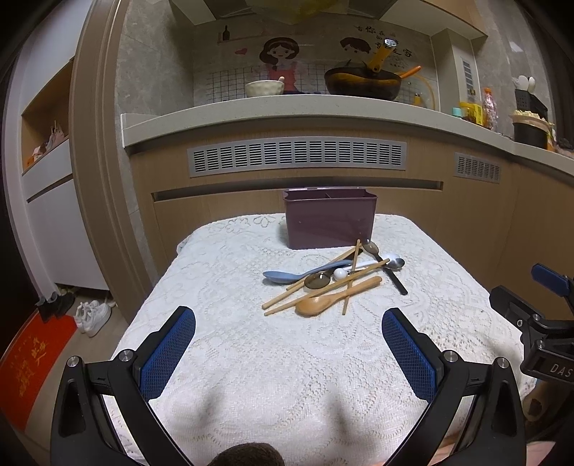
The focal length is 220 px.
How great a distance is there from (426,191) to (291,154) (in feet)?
1.346

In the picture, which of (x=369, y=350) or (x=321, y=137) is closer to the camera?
(x=369, y=350)

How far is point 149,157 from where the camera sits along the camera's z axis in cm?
50.2

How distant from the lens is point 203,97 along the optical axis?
889mm

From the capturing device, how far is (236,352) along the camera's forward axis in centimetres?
22.8

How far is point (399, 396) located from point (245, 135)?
577 millimetres

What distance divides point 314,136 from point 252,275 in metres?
0.364

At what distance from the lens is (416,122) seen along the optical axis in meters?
0.448

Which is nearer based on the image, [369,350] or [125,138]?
[369,350]

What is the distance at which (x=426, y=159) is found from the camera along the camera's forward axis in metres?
0.515

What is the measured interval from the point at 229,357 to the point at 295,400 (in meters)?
0.091

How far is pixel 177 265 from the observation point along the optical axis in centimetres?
40.2

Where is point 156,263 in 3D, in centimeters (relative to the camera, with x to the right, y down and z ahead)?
(-44.6, 7.4, 65.2)

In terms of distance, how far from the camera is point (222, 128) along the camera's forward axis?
1.588 feet

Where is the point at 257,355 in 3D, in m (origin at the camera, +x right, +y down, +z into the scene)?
(-0.035, 0.129, 0.225)

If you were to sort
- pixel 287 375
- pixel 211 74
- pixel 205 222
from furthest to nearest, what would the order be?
1. pixel 211 74
2. pixel 205 222
3. pixel 287 375

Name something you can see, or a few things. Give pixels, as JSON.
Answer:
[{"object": "lace-covered table", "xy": [250, 376]}]

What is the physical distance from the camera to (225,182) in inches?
21.68
